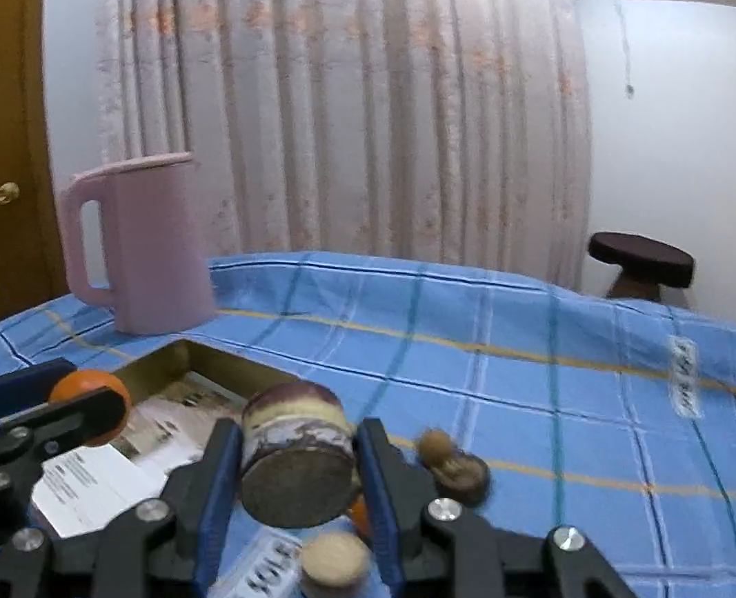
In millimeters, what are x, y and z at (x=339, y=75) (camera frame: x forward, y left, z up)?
(1229, 67, 721)

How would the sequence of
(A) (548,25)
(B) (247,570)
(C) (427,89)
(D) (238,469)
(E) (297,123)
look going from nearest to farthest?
(D) (238,469)
(B) (247,570)
(E) (297,123)
(C) (427,89)
(A) (548,25)

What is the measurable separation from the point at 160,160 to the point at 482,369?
40.7 centimetres

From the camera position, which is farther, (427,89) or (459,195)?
(459,195)

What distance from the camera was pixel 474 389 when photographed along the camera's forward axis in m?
0.365

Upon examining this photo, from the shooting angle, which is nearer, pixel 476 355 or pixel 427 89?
pixel 476 355

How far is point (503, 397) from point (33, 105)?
1226mm

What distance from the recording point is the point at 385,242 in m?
1.519

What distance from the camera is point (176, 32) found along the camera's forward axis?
880mm

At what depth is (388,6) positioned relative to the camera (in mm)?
1248

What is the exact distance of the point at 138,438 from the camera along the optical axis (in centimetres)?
28.1

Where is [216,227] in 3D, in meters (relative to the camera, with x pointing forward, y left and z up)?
(1.102, 0.411, 0.200)

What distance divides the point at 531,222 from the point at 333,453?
85.94 inches

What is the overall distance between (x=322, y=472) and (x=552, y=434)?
26.3 centimetres

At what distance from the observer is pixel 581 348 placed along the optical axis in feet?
1.286

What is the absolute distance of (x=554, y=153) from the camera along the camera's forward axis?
79.71 inches

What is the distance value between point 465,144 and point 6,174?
1.586 metres

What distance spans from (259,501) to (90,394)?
86 millimetres

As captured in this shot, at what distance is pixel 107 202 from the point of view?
41.3 cm

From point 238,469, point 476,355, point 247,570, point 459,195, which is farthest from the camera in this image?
point 459,195

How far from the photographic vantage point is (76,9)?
720 millimetres

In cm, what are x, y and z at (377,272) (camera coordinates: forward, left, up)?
(50.5, -1.2, 3.1)

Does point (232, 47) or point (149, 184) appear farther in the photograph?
point (232, 47)
